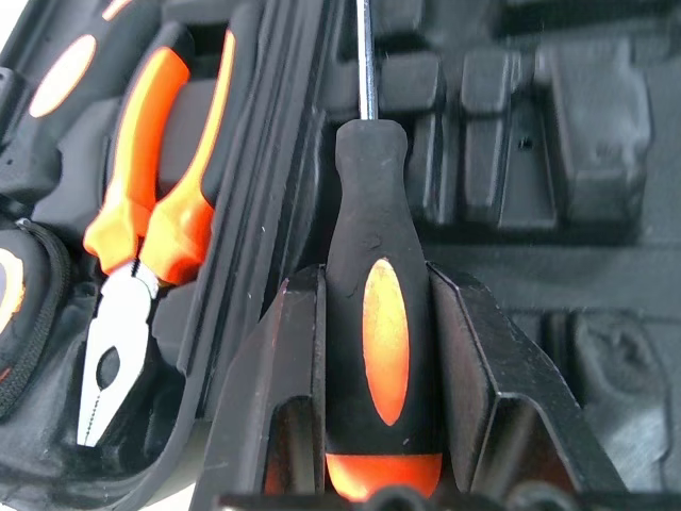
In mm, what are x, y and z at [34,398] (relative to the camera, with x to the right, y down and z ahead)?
(-84, 40, 115)

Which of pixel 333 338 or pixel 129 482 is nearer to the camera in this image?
pixel 333 338

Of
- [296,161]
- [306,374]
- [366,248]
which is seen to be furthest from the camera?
[296,161]

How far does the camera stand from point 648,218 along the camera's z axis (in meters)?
0.097

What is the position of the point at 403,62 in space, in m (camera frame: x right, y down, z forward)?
(0.018, -0.055, 0.119)

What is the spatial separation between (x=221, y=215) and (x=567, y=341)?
8.5cm

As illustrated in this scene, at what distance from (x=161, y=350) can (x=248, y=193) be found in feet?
0.152

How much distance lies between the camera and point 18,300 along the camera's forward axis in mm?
122

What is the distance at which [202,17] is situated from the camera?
14.0 cm

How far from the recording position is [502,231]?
0.104 metres

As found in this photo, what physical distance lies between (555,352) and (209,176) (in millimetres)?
97

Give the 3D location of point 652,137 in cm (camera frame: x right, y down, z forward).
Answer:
(7.0, -2.7, 9.2)

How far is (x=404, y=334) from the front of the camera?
0.076m

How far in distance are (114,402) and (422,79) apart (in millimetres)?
118

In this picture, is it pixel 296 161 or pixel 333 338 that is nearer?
pixel 333 338

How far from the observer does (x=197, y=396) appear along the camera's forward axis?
3.67 inches

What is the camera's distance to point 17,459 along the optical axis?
10.9 cm

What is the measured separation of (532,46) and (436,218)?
6.1cm

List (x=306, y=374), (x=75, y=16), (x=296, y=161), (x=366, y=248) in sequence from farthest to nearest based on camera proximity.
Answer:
(x=75, y=16) → (x=296, y=161) → (x=366, y=248) → (x=306, y=374)

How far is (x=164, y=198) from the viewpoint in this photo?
0.415 feet

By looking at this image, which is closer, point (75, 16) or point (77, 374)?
point (77, 374)

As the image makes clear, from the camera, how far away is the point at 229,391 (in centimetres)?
6.2

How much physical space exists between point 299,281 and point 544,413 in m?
0.048
